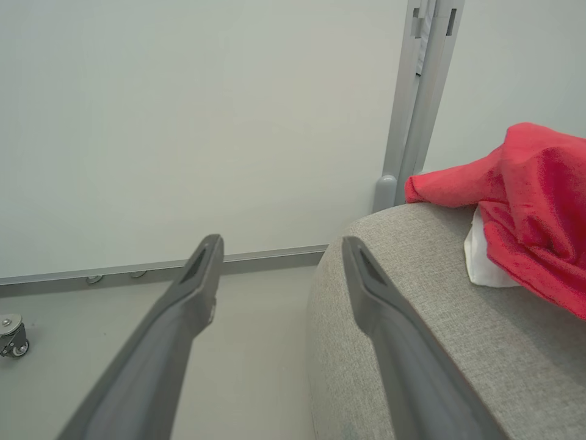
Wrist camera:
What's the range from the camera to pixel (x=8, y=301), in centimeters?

64.2 cm

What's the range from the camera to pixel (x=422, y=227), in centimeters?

27.6 cm

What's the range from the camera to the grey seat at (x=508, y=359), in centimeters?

17.2 cm

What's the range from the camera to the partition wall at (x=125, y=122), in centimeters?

46.2 cm

